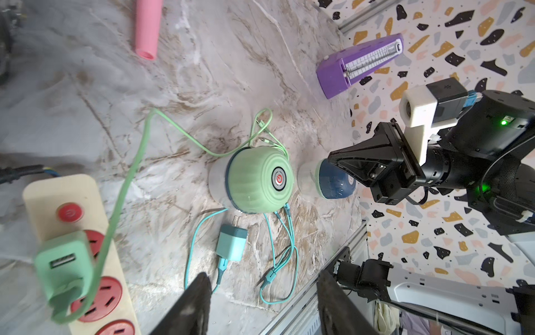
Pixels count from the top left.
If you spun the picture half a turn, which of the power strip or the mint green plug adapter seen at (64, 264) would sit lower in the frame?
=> the power strip
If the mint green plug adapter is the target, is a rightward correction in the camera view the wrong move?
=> yes
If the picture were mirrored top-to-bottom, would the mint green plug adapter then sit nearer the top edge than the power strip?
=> yes
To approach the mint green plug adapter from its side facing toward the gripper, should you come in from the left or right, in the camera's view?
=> right
